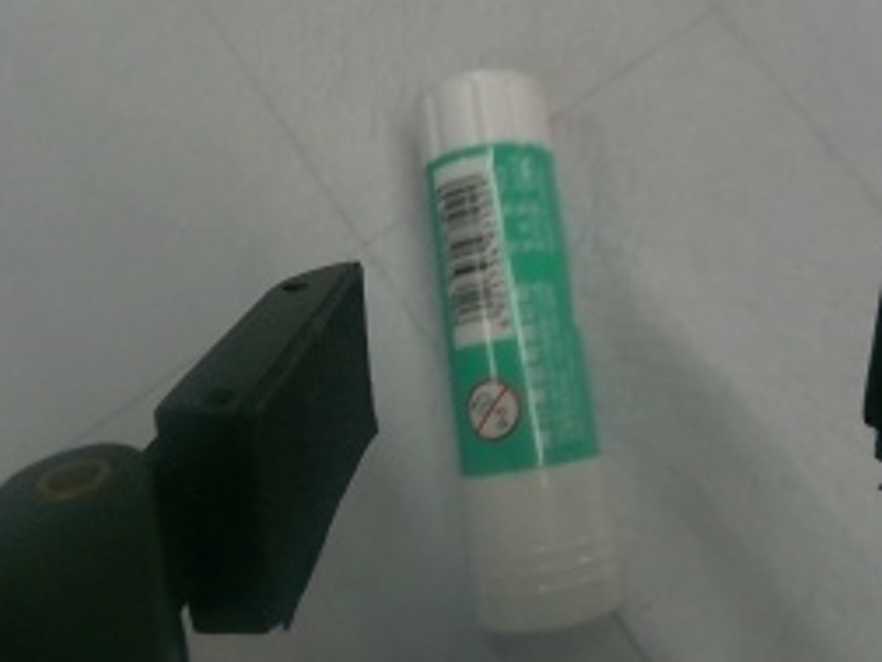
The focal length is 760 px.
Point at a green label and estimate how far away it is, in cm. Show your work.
Position in the image: (523, 418)
Opposite edges: (481, 149), (532, 467)
Span in the image = √((532 − 481)² + (467 − 149)²) = 322 px
Actual span ≈ 5.6 cm
Depth = focal length × actual span / span in the image = 760 × 5.6 / 322 = 13.2 cm
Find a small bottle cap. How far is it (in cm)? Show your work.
Position in the image: (484, 106)
Opposite edges: (427, 118), (545, 103)
Span in the image = √((545 − 427)² + (118 − 103)²) = 119 px
Actual span ≈ 2.2 cm
Depth = focal length × actual span / span in the image = 760 × 2.2 / 119 = 14.1 cm
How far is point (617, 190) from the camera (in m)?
0.160
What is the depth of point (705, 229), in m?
0.159
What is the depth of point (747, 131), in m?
0.162
